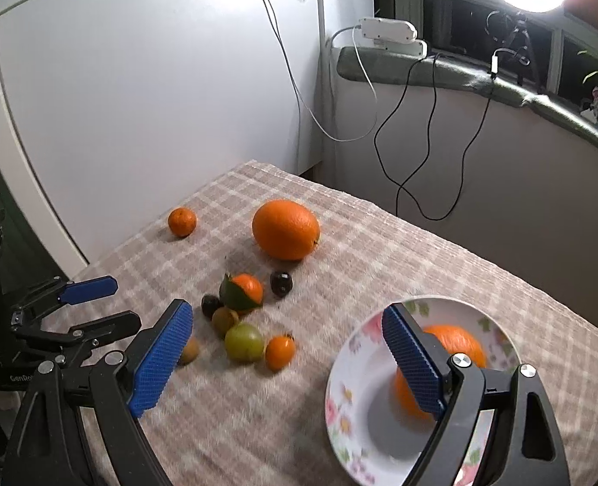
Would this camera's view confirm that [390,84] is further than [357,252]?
Yes

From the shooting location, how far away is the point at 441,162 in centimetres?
49.3

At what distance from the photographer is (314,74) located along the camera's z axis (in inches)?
21.25

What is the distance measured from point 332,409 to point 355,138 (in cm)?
59.0

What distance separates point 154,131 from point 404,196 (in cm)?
54.5

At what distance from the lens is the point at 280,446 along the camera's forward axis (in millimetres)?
161

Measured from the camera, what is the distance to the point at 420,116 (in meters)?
0.459

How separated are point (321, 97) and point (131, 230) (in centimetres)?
53.0

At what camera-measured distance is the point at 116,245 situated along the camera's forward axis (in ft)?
1.145

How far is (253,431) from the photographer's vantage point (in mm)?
170

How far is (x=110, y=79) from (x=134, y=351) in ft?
1.155

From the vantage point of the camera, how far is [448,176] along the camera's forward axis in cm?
50.6

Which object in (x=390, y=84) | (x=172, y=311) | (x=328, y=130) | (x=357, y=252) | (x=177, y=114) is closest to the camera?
(x=172, y=311)

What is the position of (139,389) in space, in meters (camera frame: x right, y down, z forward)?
(-0.047, 0.045, 0.060)

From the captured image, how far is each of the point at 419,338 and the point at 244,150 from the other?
0.483 meters

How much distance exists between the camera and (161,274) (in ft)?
0.947

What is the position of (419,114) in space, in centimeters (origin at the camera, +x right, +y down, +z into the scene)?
(25.0, -25.8, 45.8)

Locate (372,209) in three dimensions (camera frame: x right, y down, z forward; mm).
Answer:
(103, -46, 360)

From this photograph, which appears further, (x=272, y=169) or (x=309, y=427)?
(x=272, y=169)

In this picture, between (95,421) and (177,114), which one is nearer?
(95,421)

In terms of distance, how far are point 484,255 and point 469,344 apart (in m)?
0.522

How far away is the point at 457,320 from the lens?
0.206m

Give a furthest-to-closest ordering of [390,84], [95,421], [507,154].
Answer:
[390,84] > [507,154] > [95,421]
